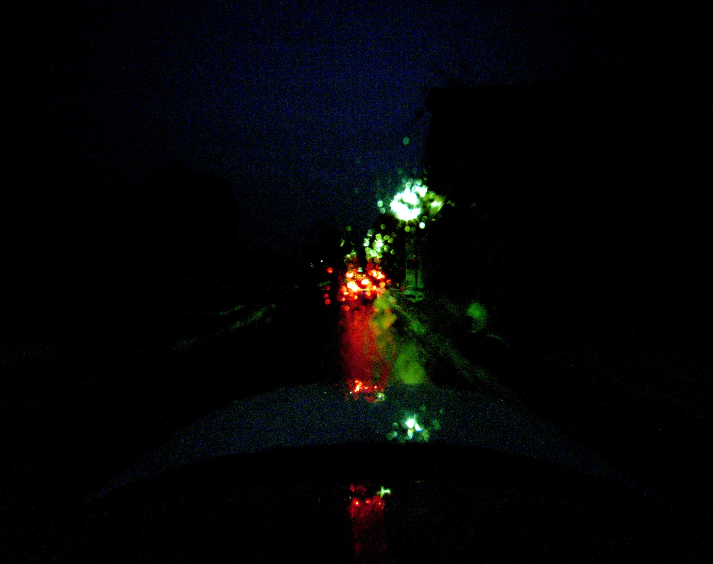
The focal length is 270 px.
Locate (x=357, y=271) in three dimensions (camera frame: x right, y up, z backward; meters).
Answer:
(-0.80, 1.70, -54.94)

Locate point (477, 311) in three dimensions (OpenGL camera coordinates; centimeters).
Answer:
(322, -85, -739)

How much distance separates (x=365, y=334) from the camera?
783cm

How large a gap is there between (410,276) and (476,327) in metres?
19.2

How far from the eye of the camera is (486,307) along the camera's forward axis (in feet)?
24.1

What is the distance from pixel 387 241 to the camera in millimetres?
52514

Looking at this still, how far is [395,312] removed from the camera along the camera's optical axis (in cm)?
1224

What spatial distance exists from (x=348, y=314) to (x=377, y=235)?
45638 millimetres

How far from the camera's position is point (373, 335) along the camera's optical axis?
757 centimetres

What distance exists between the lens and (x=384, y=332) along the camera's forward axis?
7991 millimetres

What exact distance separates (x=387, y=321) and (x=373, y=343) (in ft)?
10.4

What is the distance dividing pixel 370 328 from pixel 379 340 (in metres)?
1.86

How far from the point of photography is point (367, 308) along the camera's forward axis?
14.0m

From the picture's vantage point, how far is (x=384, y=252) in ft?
176

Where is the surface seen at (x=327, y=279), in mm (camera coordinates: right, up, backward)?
(-6581, 108, -51601)

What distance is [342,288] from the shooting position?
1744cm
